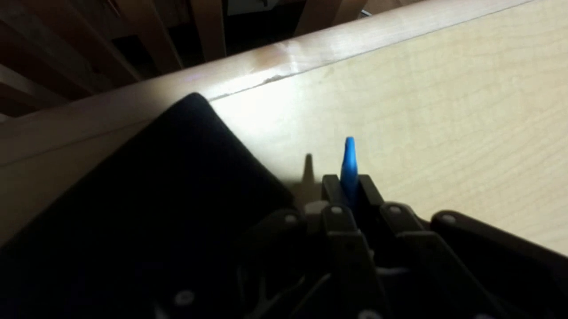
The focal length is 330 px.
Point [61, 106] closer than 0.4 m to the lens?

Yep

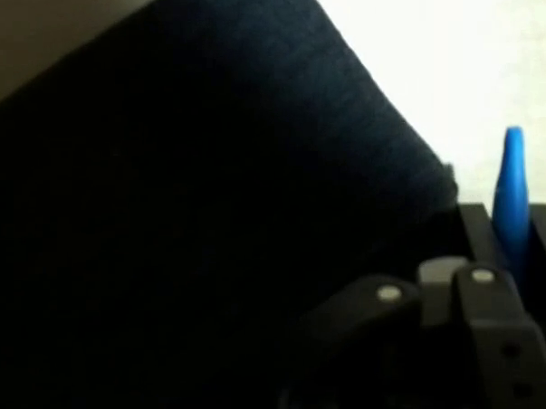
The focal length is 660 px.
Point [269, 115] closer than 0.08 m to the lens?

Nope

